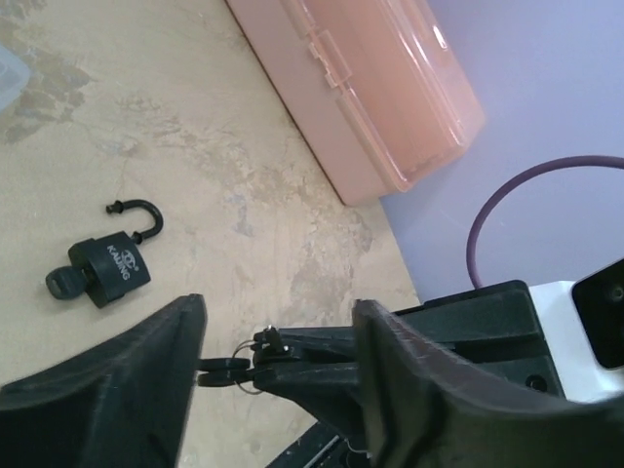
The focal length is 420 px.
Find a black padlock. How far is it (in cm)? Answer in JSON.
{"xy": [109, 267], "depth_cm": 34.6}
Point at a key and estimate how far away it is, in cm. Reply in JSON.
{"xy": [223, 369], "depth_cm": 18.2}
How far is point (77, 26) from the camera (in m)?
0.432
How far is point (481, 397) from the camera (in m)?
0.065
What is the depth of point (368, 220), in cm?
72.7
